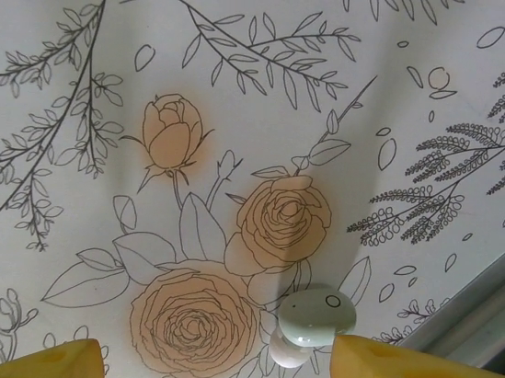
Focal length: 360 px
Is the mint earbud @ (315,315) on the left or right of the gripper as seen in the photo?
right
